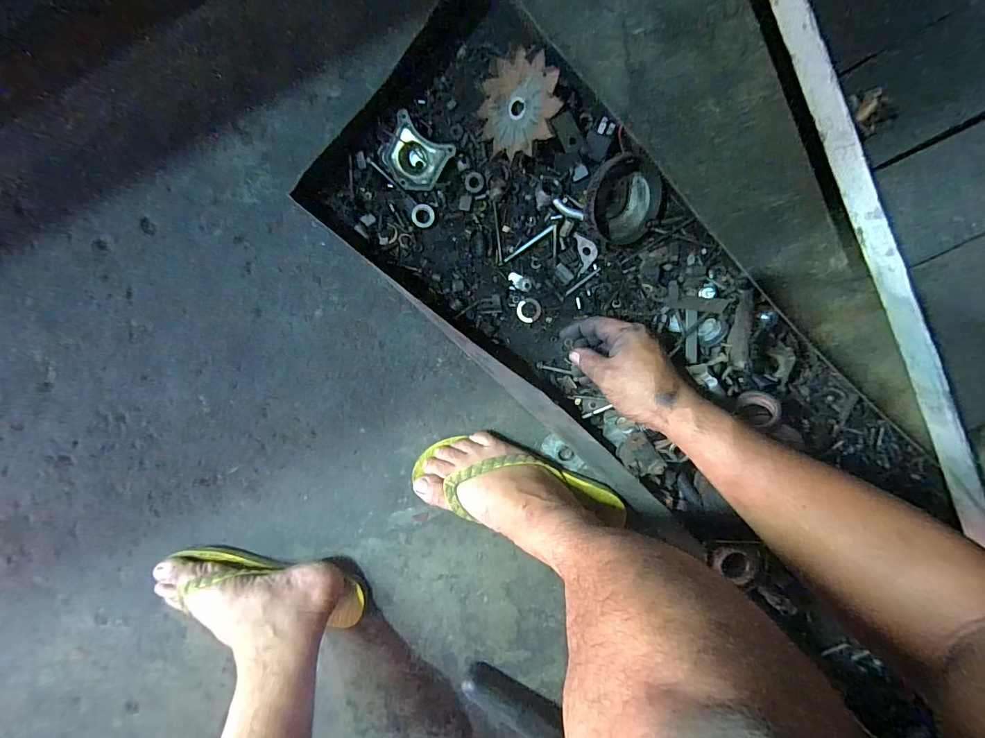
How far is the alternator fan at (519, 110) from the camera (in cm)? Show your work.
Endpoints: (519, 47), (519, 152)
Physical span: about 11.3 cm
Span in the image = 152 - 47 = 105 px
Focal length: about 440 px
Depth = focal length * physical span / span in the image = 440 * 11.3 / 105 = 47.4 cm
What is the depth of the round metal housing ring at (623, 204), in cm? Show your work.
Endpoints: (623, 151), (623, 246)
Physical span: about 11.1 cm
Span in the image = 246 - 151 = 95 px
Depth = focal length * physical span / span in the image = 440 * 11.1 / 95 = 51.4 cm
